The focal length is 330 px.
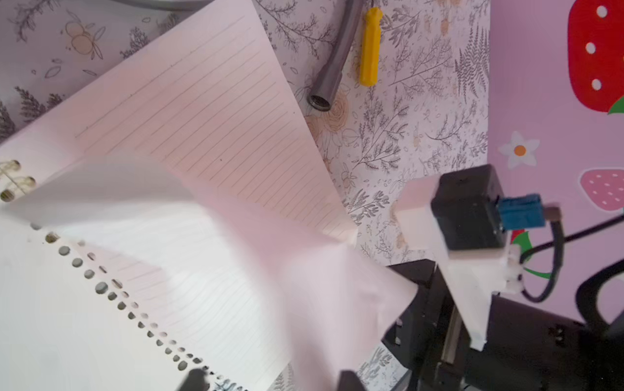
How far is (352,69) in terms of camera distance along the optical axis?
329 millimetres

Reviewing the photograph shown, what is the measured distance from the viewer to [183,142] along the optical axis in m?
0.214

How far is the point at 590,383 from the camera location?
19.8cm

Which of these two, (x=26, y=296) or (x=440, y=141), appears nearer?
(x=26, y=296)

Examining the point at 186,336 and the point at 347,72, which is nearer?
the point at 186,336

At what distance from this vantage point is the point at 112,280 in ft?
0.614

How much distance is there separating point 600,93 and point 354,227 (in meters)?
0.447

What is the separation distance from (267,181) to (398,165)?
0.647 ft

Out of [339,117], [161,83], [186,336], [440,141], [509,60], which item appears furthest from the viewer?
[509,60]

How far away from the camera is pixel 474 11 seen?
50.0 centimetres

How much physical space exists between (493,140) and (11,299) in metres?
0.700

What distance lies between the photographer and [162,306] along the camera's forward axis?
0.209 meters

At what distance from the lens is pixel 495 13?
0.586 m

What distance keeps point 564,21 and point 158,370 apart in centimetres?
67.6

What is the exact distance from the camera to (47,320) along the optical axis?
0.554 ft

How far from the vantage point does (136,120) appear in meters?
0.192

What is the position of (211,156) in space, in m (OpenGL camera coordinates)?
(-0.074, 0.026, -0.229)

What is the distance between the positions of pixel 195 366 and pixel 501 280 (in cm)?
20.8

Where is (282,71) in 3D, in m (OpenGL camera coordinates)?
(-0.026, 0.094, -0.267)

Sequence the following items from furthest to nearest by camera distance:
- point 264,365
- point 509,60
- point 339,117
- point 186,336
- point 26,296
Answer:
point 509,60, point 339,117, point 264,365, point 186,336, point 26,296

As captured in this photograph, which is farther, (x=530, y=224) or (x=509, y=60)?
(x=509, y=60)

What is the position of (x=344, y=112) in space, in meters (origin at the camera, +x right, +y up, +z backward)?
(0.030, 0.076, -0.329)

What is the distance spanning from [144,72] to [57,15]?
48 millimetres
